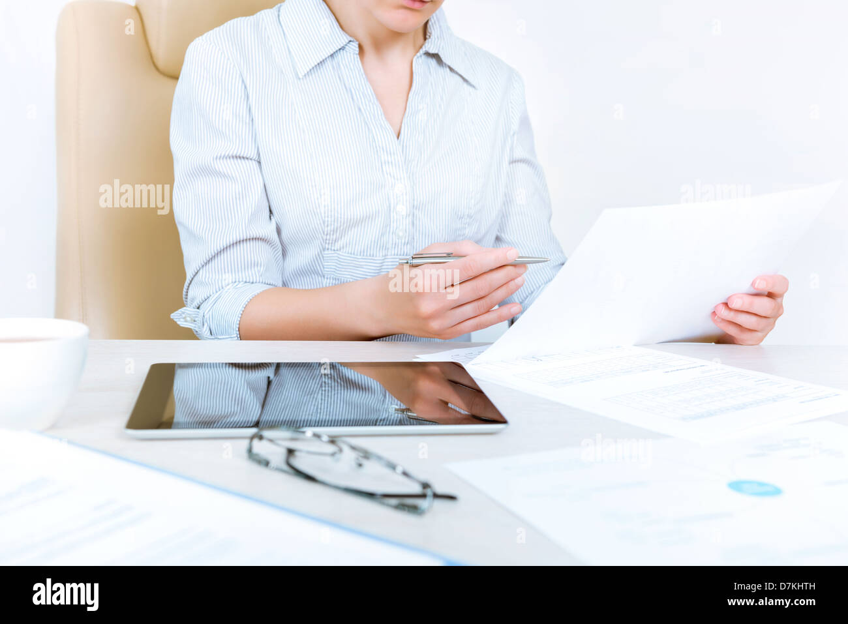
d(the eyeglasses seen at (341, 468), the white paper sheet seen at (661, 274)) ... 39 centimetres
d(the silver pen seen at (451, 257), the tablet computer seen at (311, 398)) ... 20 centimetres
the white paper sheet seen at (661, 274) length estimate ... 33 centimetres
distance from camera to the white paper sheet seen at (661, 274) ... 87 centimetres
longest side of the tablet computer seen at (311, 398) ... 23 centimetres
